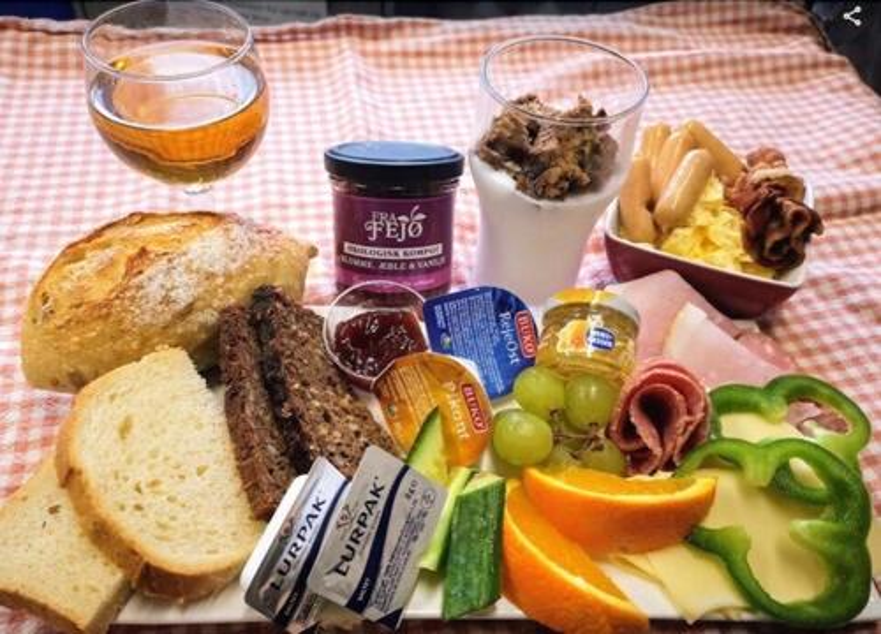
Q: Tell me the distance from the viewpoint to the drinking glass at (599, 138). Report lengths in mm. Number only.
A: 578
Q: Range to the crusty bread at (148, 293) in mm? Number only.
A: 548
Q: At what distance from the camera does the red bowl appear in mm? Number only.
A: 622
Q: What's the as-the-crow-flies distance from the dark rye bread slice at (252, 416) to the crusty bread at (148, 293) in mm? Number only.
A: 73
